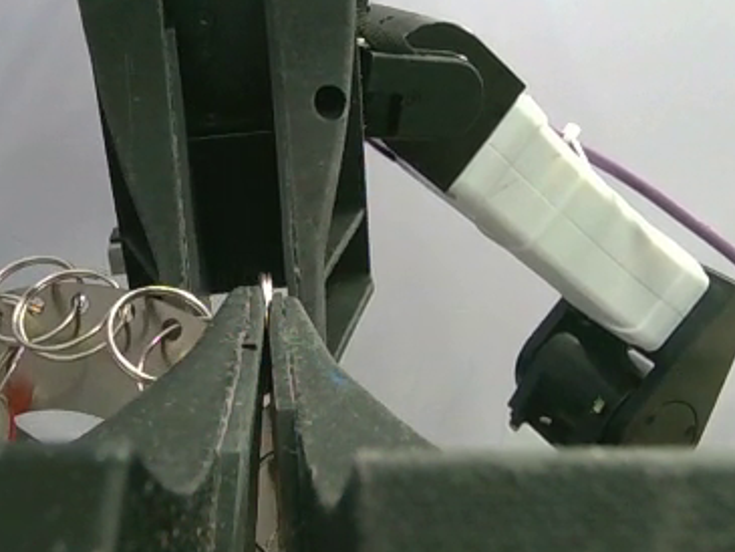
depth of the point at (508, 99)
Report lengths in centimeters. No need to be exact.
The point at (508, 99) sits about 34 centimeters away.
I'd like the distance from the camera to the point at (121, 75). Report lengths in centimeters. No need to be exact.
Depth: 19 centimeters.
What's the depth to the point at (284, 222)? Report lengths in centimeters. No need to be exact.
Somewhere near 19 centimeters.
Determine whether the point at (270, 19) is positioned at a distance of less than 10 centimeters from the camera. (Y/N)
N
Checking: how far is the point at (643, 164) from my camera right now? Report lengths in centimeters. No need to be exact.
I'd estimate 78 centimeters.
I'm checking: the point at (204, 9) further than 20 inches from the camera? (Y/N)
N
